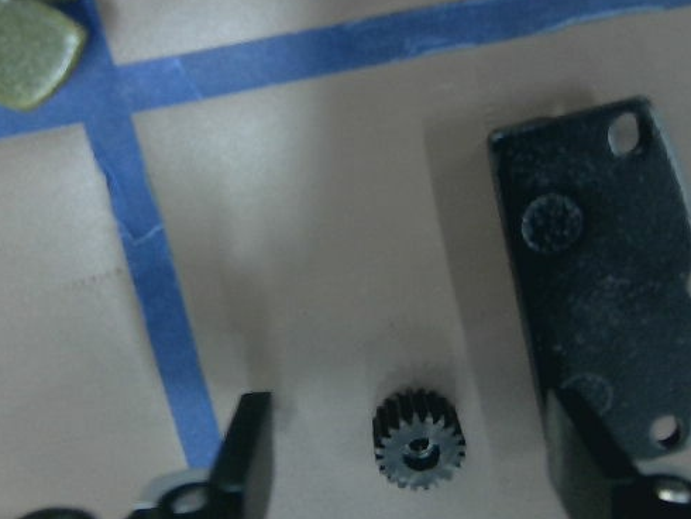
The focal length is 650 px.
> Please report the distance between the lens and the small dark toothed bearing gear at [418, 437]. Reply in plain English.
Estimated at 15cm.
